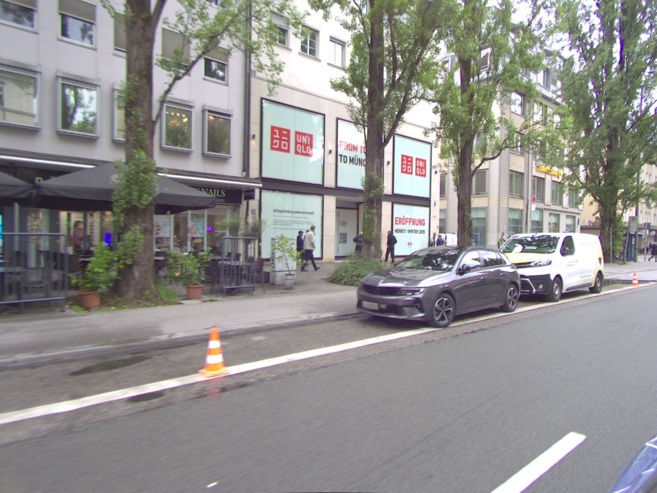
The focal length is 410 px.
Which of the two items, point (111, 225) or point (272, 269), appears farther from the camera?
point (272, 269)

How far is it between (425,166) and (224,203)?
46.8 feet

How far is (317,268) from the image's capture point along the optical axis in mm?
17561

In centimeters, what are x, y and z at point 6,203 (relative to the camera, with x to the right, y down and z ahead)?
(-884, -113, 1126)

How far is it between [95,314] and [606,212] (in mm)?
33518

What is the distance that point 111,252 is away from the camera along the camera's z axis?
8874 mm

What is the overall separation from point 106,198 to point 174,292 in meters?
2.57

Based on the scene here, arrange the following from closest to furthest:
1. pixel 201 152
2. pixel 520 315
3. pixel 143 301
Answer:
pixel 520 315 < pixel 143 301 < pixel 201 152

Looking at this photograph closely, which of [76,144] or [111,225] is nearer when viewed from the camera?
[111,225]

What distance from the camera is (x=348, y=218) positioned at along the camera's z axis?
999 inches

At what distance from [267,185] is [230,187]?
6.83 feet

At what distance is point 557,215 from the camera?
1625 inches

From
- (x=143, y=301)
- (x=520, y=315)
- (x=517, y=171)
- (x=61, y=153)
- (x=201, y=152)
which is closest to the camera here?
(x=520, y=315)

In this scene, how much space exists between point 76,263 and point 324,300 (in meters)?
6.07

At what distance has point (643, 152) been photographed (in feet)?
81.0

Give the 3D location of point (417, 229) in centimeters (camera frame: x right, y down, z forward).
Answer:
(576, -107, 2630)

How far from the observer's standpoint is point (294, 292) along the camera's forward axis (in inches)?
422

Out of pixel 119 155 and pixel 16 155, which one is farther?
pixel 16 155

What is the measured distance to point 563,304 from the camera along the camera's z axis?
33.2 ft

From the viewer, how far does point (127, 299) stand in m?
8.95

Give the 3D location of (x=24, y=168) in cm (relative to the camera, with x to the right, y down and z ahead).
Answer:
(-982, -243, 1324)

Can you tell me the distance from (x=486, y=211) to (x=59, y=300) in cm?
3241

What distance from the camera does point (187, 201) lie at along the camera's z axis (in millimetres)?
10504
